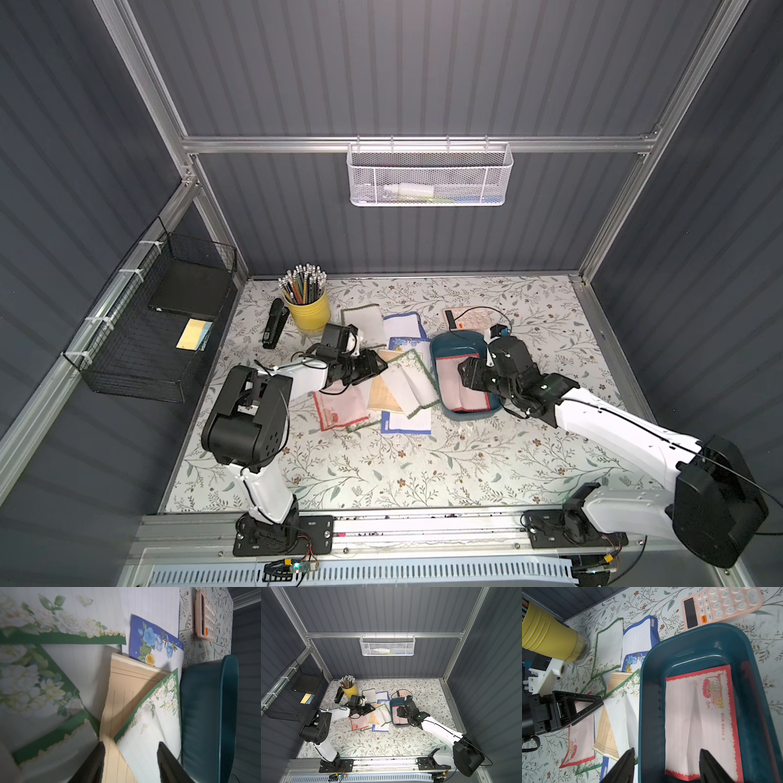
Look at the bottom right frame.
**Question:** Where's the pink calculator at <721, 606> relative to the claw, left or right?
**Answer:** right

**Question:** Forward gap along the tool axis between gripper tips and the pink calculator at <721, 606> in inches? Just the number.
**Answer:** 8.3

